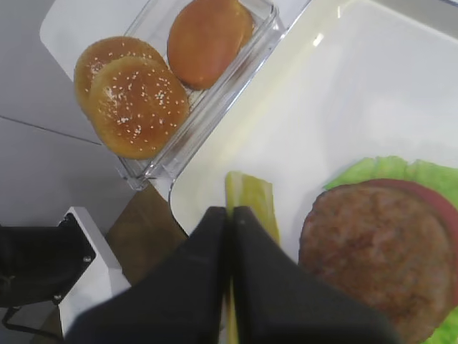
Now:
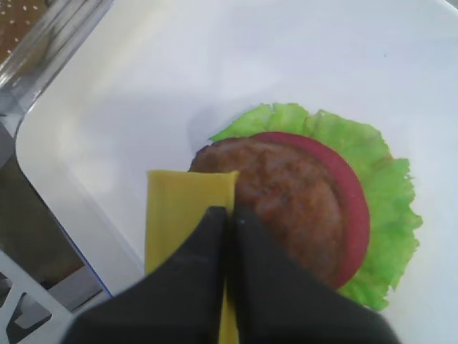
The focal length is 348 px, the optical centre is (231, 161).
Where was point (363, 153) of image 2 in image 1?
out of view
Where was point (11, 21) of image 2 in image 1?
[169, 112]
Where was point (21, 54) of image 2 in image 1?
[178, 135]
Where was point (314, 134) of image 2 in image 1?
[415, 179]
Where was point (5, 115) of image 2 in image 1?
[155, 178]
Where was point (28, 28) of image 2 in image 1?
[178, 116]
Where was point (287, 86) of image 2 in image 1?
[384, 142]
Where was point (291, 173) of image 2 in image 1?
[401, 209]
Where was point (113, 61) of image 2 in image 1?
[237, 134]
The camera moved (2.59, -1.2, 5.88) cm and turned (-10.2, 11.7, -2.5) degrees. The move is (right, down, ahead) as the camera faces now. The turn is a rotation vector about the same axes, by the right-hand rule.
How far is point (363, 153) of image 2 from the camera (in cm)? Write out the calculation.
In image 1: out of view, so can't triangulate
Depth: about 16.8 cm
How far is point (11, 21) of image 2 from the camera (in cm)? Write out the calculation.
In image 1: (169, 112)
Lens distortion: small
Corrected for the turn = (169, 112) rotated by (10.2, -11.7, 2.5) degrees = (91, 36)
Disparity in x = 91 - 11 = 80 px
Pixels from centre = 91 - 231 = -140 px
Depth = (focal length * move right - pixels from centre * move ahead) / disparity = (348 * 2.59 - (-140) * 5.88) / 80 = (901.32 - (-823.2)) / 80 = 1724.52 / 80 = 21.6 cm
